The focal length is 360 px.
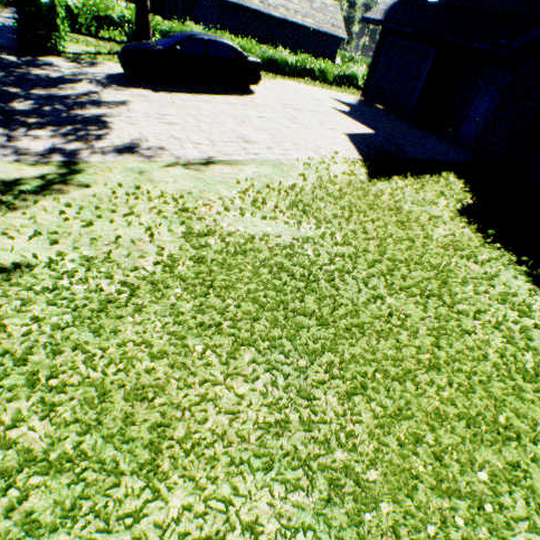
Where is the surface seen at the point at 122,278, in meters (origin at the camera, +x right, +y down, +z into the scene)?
(-1.85, 0.12, 4.74)

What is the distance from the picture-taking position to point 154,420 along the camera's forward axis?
3.27m

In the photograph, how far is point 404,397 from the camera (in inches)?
147

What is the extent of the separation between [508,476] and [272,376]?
7.97ft

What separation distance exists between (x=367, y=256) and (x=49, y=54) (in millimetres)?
15373

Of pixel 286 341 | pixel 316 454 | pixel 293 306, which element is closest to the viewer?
pixel 316 454

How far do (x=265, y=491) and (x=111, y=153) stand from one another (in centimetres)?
713

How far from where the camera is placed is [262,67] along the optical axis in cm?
2551

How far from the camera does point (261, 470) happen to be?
3.06 meters

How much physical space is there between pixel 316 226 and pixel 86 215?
3.69 metres

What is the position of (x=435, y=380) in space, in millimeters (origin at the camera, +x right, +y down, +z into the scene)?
(1885, 1258, 3864)

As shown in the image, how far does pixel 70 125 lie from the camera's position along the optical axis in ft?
28.6

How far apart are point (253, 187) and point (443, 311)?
4.49 metres

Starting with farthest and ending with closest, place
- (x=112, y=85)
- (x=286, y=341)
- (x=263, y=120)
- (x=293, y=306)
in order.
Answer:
(x=112, y=85) → (x=263, y=120) → (x=293, y=306) → (x=286, y=341)

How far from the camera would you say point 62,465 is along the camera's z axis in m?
2.90

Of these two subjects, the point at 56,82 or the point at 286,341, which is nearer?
the point at 286,341

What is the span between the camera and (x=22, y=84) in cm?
1085

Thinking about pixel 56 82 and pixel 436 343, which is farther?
pixel 56 82

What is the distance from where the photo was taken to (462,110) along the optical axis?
16.4 metres

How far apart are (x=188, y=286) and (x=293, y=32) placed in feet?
96.9

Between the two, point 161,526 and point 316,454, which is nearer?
point 161,526

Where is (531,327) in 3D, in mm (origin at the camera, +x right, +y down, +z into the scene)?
(3785, 825, 4816)

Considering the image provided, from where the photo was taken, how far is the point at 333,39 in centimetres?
2913
